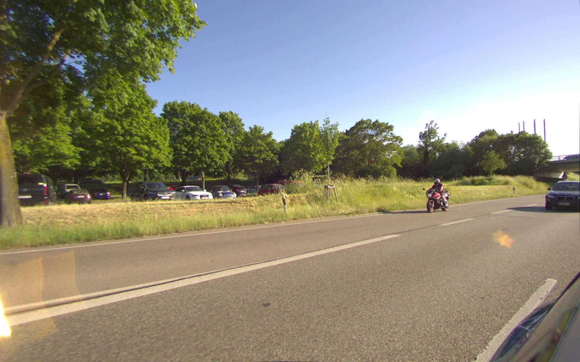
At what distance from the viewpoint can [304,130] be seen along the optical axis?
46.3 m

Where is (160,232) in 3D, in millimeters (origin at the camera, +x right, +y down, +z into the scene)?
(-3838, 1604, 9164)

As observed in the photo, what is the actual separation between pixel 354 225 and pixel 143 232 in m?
6.66

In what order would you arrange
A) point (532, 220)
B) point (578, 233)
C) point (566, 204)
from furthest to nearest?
1. point (566, 204)
2. point (532, 220)
3. point (578, 233)

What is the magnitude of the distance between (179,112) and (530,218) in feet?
170

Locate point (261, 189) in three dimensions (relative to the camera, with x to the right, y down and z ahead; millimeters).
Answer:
(-2422, 1156, 29009)

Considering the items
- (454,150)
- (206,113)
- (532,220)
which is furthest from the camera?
(454,150)

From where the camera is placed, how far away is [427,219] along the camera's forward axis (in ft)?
38.3

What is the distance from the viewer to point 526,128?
3001 inches

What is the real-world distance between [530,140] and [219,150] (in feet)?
243

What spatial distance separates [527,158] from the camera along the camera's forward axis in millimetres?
70494

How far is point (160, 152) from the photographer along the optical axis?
32.5m

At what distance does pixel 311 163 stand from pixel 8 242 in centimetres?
3989

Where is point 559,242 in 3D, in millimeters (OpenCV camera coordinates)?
(6737, 1539, 7401)

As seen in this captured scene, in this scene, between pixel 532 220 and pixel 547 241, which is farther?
pixel 532 220

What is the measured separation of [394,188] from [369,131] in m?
51.3

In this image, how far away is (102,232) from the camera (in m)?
8.68

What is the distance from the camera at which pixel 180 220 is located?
10.8m

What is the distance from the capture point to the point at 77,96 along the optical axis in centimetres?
1221

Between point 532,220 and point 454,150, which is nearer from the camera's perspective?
point 532,220

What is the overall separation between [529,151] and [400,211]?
76.9 metres

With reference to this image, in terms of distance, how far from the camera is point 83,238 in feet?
27.0

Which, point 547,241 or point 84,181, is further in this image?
point 84,181
